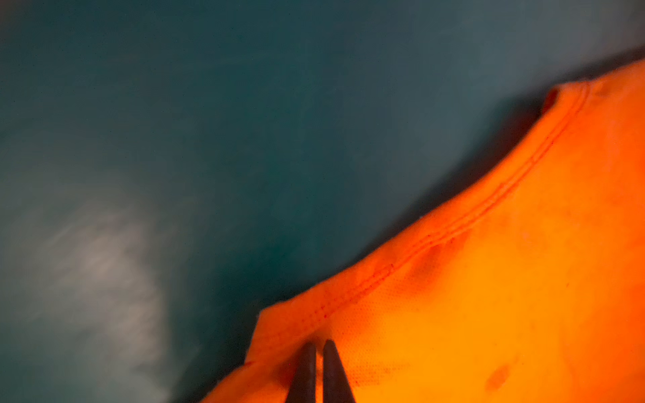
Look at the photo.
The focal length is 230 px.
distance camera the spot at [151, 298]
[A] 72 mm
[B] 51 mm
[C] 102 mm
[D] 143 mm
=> A
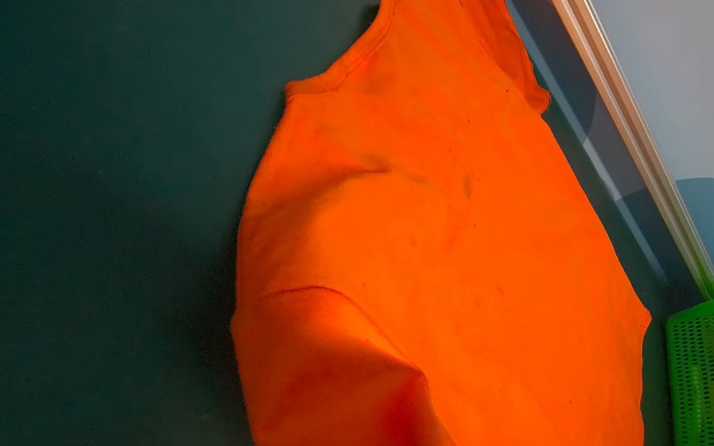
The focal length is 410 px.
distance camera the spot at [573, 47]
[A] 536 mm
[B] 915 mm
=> A
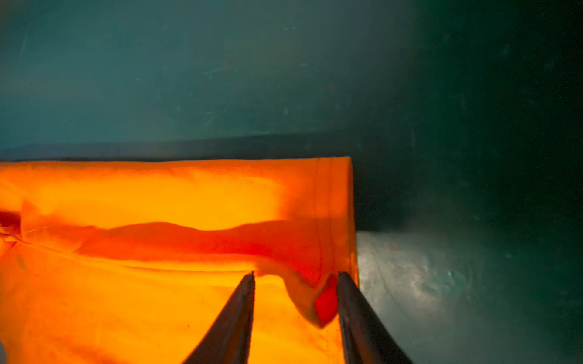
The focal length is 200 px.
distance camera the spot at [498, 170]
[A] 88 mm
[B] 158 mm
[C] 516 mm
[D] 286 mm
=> A
